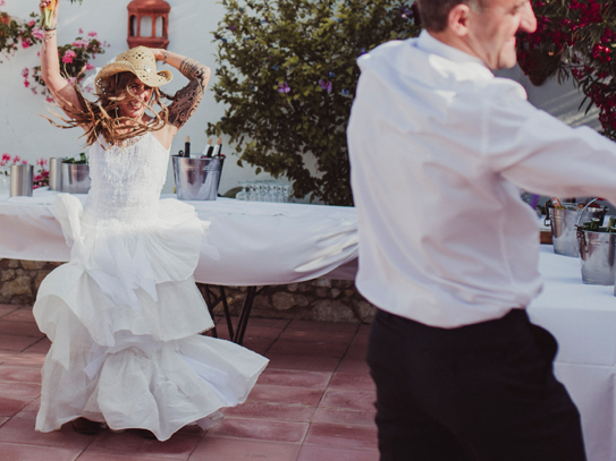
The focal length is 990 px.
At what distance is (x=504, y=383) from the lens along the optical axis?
5.64 feet

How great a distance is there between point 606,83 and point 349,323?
7.56 feet

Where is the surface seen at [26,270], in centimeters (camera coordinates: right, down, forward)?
(-204, 29, 709)

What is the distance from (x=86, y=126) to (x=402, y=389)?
9.03ft

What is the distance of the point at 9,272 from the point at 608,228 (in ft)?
15.2

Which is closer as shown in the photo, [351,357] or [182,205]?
[182,205]

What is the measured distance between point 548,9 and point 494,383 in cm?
400

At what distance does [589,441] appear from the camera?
10.8ft

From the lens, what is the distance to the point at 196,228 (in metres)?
4.47

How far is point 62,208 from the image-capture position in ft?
14.5

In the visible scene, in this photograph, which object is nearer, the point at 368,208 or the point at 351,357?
the point at 368,208

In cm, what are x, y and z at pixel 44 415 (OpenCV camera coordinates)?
(-114, 80, 425)

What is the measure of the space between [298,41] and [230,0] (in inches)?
26.7

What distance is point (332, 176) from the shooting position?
707cm

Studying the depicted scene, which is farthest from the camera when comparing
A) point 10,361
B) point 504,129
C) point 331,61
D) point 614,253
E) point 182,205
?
point 331,61

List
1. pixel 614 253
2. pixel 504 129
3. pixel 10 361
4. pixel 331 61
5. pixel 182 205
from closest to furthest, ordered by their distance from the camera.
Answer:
pixel 504 129 < pixel 614 253 < pixel 182 205 < pixel 10 361 < pixel 331 61

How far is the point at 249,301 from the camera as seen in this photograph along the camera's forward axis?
568 centimetres

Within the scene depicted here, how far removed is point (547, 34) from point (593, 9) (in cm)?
87

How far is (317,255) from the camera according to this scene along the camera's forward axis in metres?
5.36

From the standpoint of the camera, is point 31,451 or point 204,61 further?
point 204,61

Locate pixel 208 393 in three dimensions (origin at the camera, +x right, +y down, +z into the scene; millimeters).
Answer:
(-431, 699, 4277)

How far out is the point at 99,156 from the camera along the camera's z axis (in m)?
4.27

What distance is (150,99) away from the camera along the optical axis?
4255 mm
